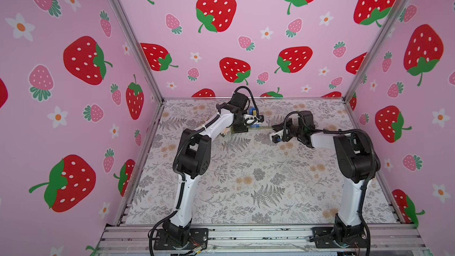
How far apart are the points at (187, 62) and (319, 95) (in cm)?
84.2
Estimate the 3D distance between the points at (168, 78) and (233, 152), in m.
0.578
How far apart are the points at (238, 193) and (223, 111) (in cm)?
38.4
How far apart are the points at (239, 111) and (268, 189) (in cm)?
38.1
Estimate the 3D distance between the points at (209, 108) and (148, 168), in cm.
46.0
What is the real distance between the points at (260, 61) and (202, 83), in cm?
36.8
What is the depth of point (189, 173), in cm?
59.9
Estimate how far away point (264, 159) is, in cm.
96.9
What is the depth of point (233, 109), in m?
0.755
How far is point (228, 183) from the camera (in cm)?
89.5
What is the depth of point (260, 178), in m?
0.908
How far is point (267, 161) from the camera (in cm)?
96.1
